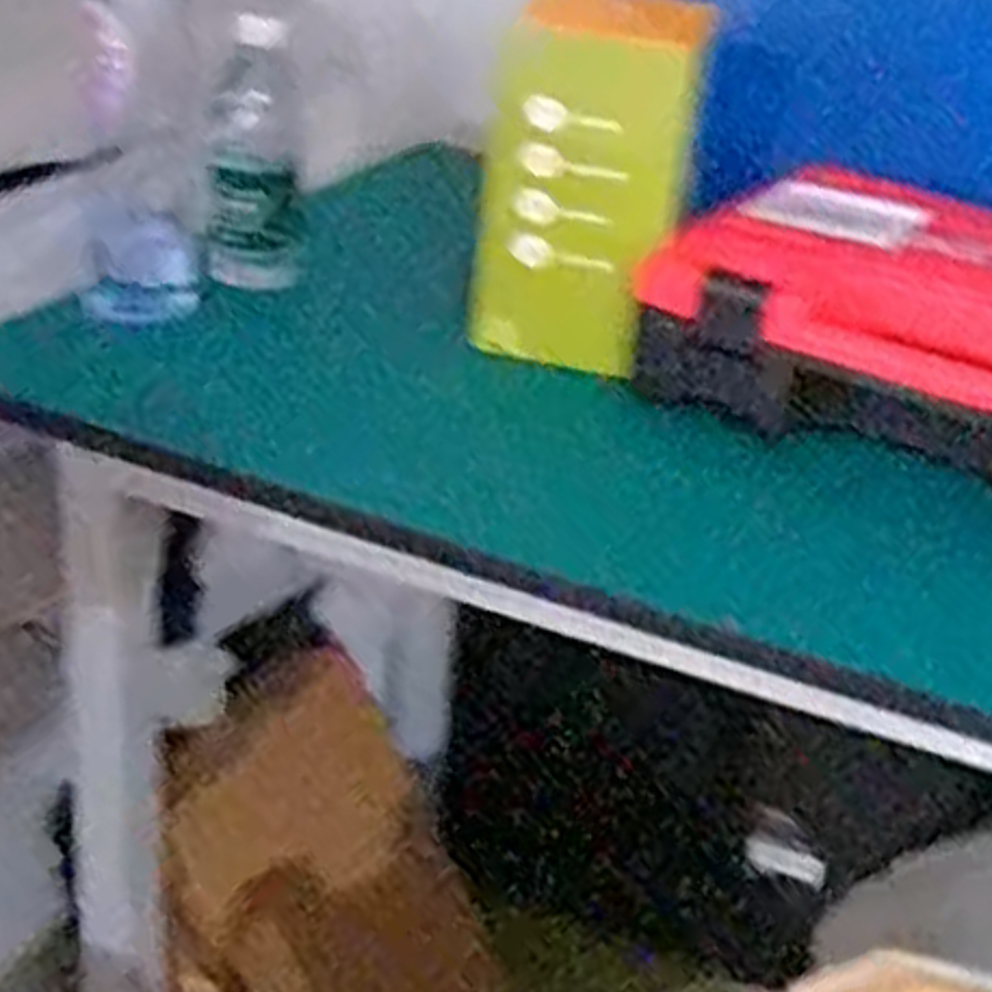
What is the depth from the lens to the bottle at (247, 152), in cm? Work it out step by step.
Opposite edges: (254, 12), (252, 290)
True size across the line of sight: about 18.0 cm
Size in pixels = sqrt((254 - 252)^2 + (290 - 12)^2) = 278 px
Focal length: about 1440 px
Distance from the camera = focal length * true size / size in pixels = 1440 * 18.0 / 278 = 93.2 cm
